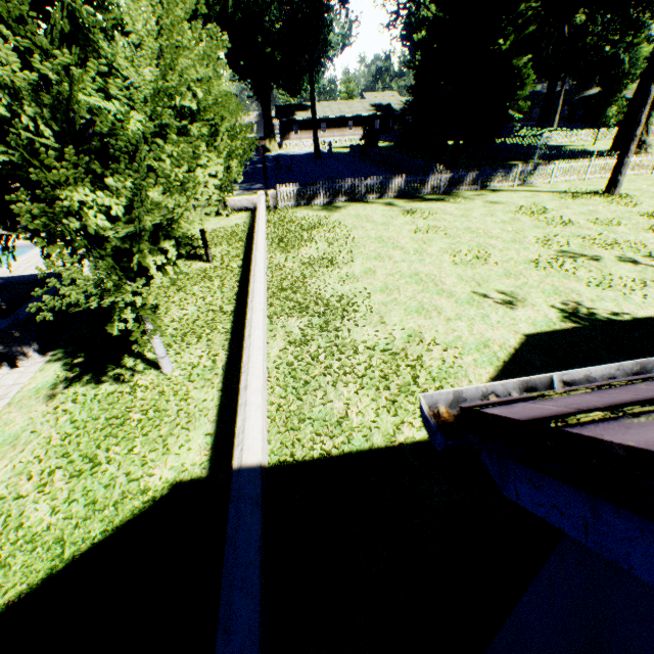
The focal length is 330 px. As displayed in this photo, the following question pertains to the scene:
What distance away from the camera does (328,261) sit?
1189 centimetres

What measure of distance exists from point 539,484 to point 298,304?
28.0 feet

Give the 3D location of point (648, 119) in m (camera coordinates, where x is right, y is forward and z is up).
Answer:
(25.60, 26.05, 16.56)

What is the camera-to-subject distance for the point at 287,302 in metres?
9.45

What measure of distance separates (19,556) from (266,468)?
312 cm

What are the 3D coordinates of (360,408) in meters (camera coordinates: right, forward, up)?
(0.60, 5.91, -1.47)

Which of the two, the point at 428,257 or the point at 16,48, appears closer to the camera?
the point at 16,48

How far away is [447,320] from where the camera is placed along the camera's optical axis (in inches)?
324

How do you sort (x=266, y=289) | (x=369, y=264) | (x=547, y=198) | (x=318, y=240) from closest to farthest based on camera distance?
(x=266, y=289) → (x=369, y=264) → (x=318, y=240) → (x=547, y=198)

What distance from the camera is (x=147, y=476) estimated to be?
196 inches

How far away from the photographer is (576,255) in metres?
11.2

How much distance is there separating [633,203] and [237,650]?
74.8ft

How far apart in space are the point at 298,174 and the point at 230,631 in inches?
1309

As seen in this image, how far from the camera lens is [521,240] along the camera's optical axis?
1276cm

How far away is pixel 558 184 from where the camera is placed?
2112cm

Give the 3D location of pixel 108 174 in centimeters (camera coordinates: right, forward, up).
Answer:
(-309, 464, 217)

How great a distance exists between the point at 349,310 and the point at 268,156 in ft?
154

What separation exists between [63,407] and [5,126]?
15.8 feet

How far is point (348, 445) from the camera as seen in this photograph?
17.3ft

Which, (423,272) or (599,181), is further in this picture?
(599,181)

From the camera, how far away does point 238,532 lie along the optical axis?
342cm

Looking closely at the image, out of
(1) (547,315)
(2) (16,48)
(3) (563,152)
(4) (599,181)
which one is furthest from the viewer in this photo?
(3) (563,152)

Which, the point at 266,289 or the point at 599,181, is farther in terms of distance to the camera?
the point at 599,181
